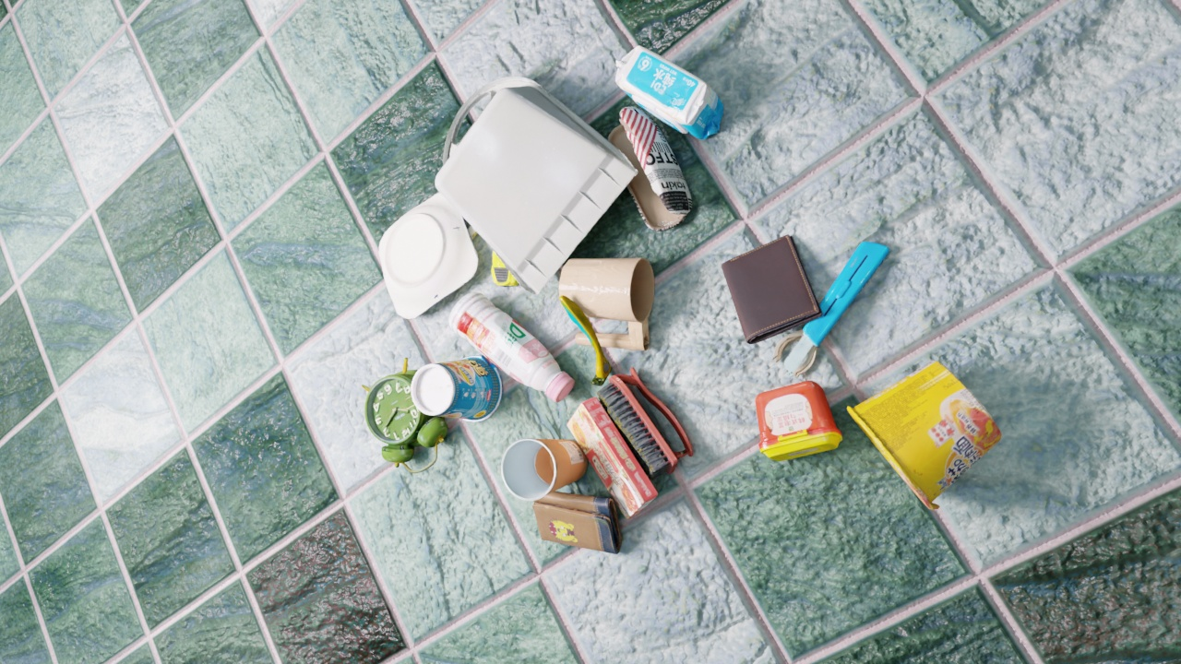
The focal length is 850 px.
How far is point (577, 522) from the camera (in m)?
1.11
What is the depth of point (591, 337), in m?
1.09
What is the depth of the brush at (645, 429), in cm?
109.9
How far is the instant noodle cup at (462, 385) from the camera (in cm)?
118.6
